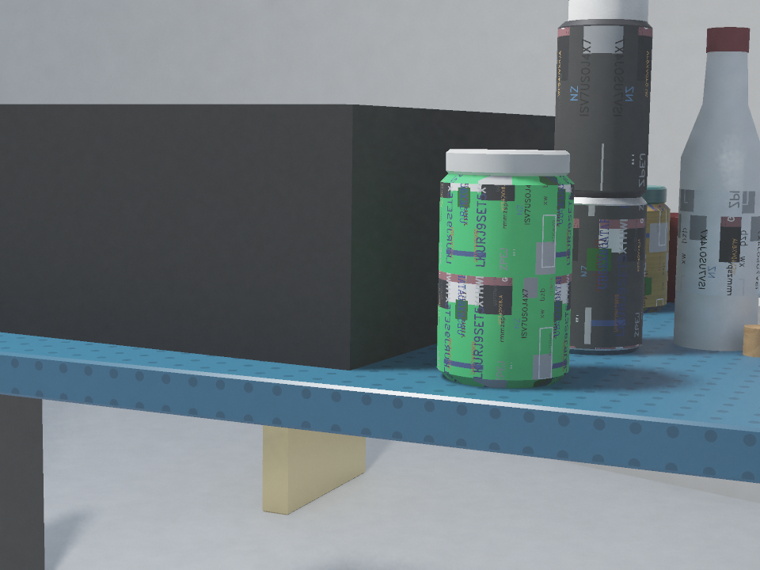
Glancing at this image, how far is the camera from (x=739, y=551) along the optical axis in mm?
2970

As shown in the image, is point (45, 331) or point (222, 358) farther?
point (45, 331)

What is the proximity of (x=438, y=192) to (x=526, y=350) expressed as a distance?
0.644ft

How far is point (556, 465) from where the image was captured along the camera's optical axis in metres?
3.73

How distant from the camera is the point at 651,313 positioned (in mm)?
1131

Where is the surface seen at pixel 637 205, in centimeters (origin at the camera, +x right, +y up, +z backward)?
(17.9, 5.5, -89.9)

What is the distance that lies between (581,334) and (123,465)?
2.94 metres

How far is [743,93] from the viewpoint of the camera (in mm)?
928

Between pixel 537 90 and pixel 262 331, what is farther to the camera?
pixel 537 90

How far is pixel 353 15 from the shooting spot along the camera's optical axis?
419.6cm

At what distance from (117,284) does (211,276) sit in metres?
0.08

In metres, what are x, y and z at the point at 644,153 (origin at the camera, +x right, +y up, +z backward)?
(0.184, 0.092, -0.901)

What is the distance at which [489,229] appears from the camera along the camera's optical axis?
76.6cm

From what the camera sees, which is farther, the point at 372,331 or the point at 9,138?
the point at 9,138

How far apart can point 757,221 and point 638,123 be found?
0.12 meters

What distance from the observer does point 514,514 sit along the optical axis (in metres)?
3.24

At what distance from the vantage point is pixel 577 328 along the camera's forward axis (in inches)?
35.50
